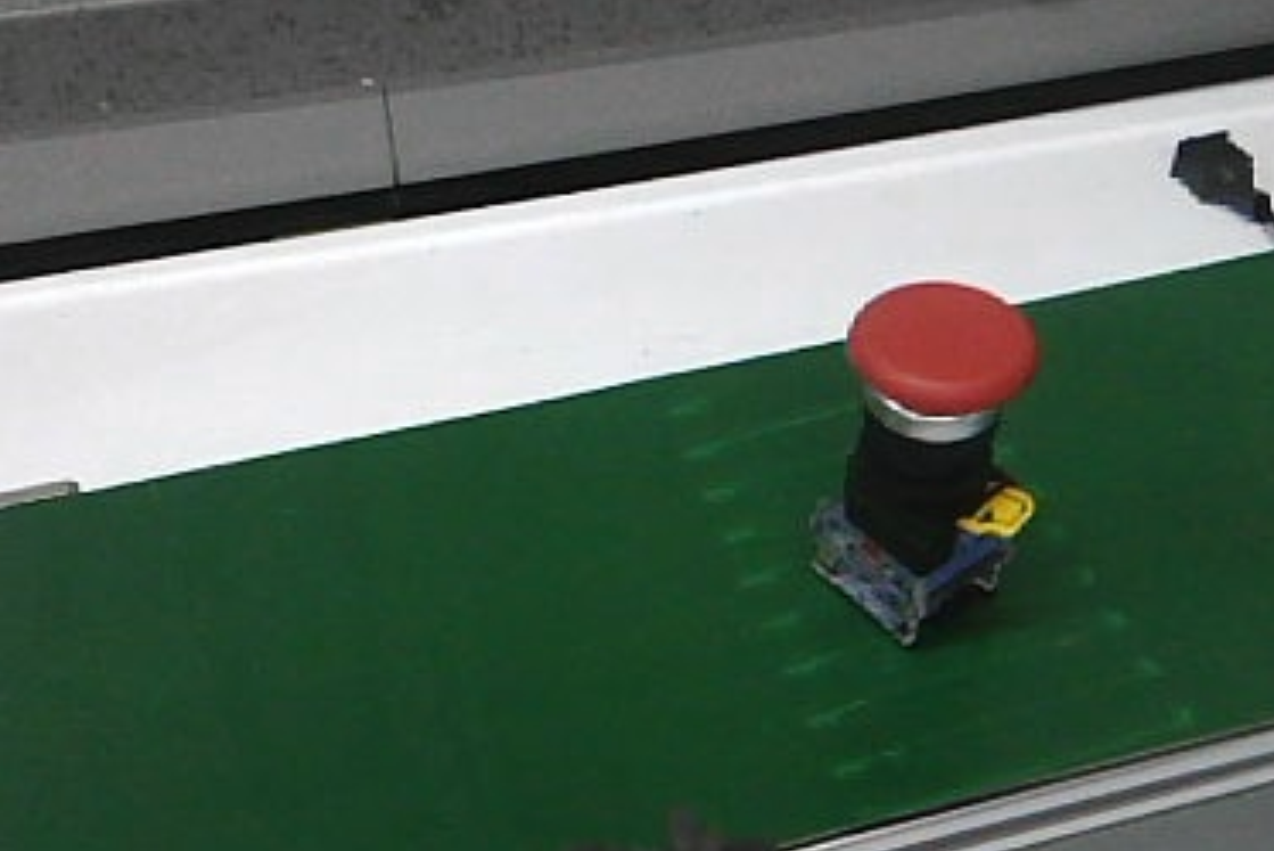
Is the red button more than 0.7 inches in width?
Yes.

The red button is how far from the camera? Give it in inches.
Around 12 inches.

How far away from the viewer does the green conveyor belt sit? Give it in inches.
Around 14 inches.

